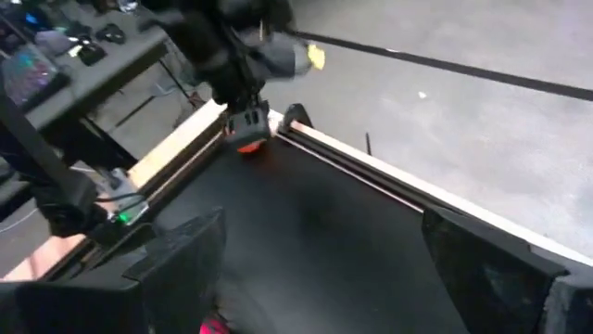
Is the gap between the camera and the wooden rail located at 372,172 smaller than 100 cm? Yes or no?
Yes.
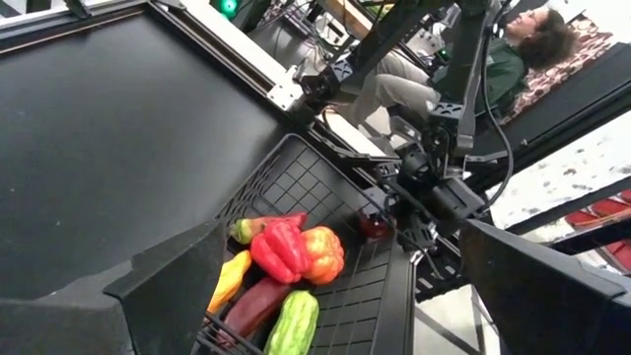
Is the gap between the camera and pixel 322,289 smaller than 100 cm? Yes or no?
Yes.
